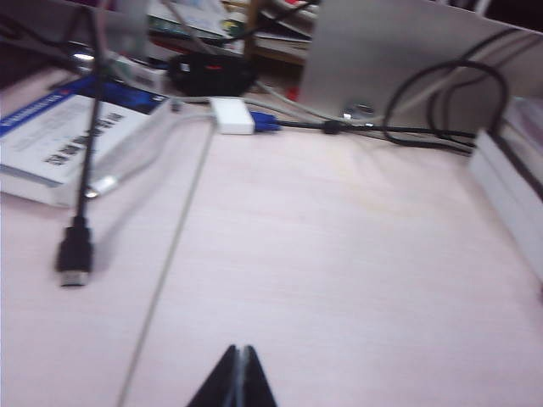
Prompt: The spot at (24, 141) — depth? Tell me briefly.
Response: In this image, the depth of the spot at (24, 141) is roughly 12.0 inches.

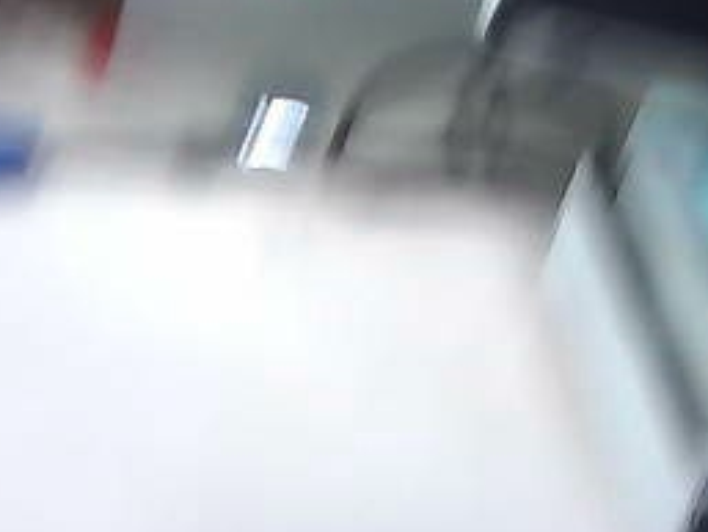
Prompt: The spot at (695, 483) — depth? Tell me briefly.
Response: In this image, the depth of the spot at (695, 483) is roughly 18.4 inches.

